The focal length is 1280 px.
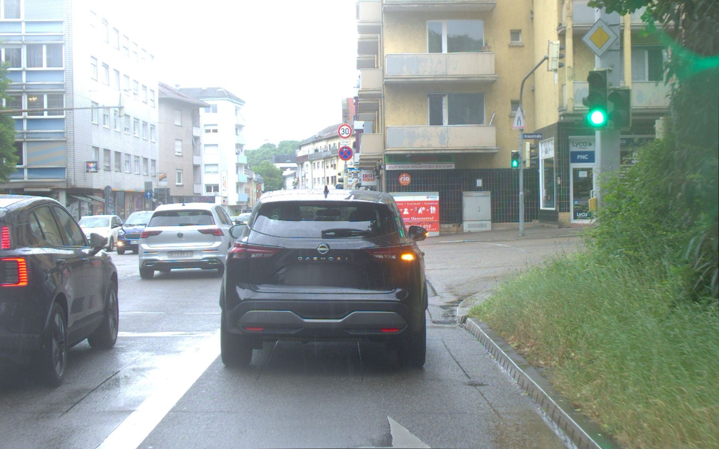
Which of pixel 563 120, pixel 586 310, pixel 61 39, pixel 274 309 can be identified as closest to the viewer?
pixel 274 309

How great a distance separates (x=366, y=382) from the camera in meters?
10.6

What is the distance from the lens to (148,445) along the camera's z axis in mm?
7961

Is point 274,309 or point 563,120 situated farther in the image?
point 563,120

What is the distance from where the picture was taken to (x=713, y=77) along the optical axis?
363 inches

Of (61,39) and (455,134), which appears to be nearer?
(455,134)

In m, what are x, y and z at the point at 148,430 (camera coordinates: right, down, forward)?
(-1.39, 1.40, 8.54)

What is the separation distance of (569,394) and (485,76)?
42558 millimetres

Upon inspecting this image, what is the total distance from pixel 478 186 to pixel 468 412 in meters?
43.2

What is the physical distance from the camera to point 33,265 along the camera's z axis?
9.65m

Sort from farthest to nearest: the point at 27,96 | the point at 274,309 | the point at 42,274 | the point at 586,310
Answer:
the point at 27,96, the point at 586,310, the point at 274,309, the point at 42,274

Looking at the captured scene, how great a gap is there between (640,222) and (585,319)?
2.30 m

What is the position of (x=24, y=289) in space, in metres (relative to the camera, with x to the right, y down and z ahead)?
(-2.46, 0.51, 9.50)

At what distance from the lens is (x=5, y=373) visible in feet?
30.9

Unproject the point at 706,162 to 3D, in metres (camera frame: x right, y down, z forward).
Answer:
(2.56, -0.42, 9.39)

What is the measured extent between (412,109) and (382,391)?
1662 inches

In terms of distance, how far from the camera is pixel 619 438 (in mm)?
7552

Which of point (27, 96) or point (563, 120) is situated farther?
point (27, 96)

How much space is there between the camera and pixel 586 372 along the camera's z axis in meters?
9.50

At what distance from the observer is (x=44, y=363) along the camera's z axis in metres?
9.81

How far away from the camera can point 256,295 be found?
10.5 metres

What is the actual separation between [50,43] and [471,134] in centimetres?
3336

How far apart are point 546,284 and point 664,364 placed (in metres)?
6.16
